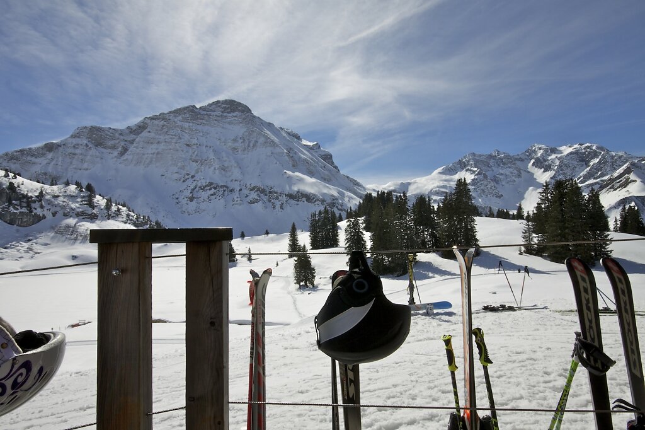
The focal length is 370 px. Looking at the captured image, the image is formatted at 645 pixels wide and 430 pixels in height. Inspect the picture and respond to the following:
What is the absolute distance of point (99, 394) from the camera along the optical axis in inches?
70.9

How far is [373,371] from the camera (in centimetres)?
626

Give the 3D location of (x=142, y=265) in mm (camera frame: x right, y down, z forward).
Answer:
(-918, 258, 1879)

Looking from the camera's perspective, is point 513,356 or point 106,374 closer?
point 106,374

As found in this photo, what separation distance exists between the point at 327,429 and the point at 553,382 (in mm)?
3567

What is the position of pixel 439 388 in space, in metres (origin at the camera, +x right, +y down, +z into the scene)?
(1.70, 2.53, 5.39)

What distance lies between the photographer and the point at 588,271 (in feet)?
8.52

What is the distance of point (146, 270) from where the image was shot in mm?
1897

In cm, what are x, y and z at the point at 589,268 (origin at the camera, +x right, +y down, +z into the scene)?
(184, 37, 255)

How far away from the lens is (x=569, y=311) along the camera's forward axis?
12.5m

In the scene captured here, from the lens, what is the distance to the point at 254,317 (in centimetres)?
259

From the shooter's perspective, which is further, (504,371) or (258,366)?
(504,371)

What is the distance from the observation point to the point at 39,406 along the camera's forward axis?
21.2ft

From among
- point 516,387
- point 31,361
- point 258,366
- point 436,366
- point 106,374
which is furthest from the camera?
point 436,366

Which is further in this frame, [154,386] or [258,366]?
[154,386]

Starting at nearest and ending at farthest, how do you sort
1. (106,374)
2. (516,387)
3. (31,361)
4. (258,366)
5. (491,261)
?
(31,361) < (106,374) < (258,366) < (516,387) < (491,261)

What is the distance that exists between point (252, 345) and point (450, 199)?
41654 mm

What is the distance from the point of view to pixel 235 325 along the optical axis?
18578 mm

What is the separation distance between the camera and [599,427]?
2.85 metres

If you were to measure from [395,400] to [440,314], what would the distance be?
844cm

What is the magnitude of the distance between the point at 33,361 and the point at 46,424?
226 inches

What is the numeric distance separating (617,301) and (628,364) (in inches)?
18.9

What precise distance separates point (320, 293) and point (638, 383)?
32391 mm
